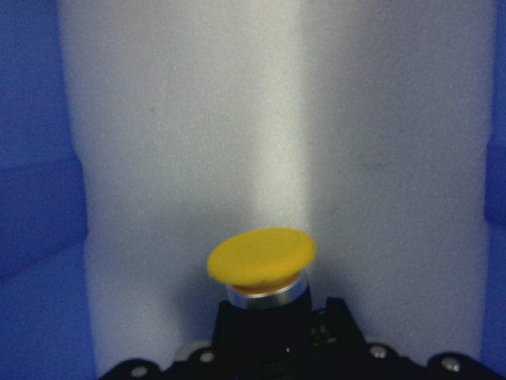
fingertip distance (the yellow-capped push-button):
4.3 cm
